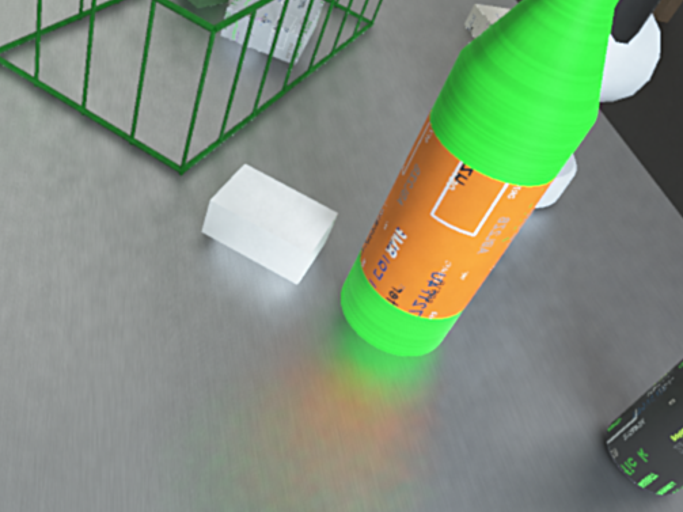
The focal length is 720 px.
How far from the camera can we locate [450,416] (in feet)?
1.469

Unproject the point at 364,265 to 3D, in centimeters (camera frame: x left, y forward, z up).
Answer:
(-1.4, 45.0, -0.6)

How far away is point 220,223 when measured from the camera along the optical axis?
473 millimetres

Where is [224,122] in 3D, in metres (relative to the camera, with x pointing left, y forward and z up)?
(0.090, 0.539, 0.102)

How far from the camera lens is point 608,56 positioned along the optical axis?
54.0cm

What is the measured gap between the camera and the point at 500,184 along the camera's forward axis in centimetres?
36.7

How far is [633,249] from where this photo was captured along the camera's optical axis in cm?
64.2

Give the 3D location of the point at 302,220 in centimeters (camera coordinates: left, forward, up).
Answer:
(2.7, 48.0, 2.4)

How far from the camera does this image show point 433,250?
1.326ft

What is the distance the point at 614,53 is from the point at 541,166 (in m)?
0.234

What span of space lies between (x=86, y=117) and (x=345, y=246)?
0.219 m

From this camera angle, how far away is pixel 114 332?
407mm

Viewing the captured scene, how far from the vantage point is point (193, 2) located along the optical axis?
690 mm

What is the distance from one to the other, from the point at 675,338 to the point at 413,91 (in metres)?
0.325

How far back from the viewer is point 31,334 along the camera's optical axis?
388mm
